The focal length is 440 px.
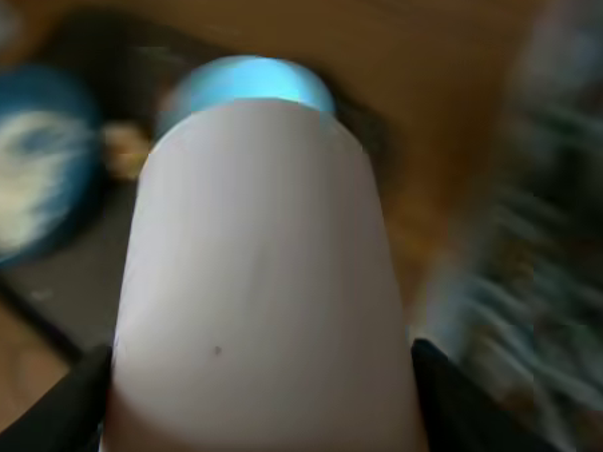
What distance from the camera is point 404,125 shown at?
350 millimetres

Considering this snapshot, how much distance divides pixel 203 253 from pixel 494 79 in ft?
1.089

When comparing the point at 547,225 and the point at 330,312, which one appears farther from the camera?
the point at 547,225

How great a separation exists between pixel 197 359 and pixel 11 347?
0.396 metres

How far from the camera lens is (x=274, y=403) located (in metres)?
0.069

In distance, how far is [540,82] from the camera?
1.080 feet

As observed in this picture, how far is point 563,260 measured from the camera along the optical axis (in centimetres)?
29.0

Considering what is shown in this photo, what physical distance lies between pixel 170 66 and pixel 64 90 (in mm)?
102

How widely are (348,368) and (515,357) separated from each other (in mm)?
248

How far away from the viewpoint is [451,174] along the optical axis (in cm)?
33.1

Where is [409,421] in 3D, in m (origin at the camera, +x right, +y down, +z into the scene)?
(0.019, 0.035, 0.080)

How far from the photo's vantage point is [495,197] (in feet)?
1.028

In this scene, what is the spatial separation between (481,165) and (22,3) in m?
0.540

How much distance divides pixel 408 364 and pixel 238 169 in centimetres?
5.3

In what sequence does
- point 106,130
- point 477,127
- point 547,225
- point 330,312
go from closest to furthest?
1. point 330,312
2. point 547,225
3. point 477,127
4. point 106,130

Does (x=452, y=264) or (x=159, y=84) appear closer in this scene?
(x=452, y=264)

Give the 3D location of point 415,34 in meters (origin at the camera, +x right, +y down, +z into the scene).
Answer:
(0.095, -0.161, 0.369)

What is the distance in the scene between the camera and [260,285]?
0.256ft

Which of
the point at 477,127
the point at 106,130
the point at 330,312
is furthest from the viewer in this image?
the point at 106,130

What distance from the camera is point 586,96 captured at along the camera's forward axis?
1.030 feet

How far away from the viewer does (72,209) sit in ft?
1.223

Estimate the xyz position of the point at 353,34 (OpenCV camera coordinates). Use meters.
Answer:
(0.045, -0.168, 0.381)

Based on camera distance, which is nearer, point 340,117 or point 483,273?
point 483,273
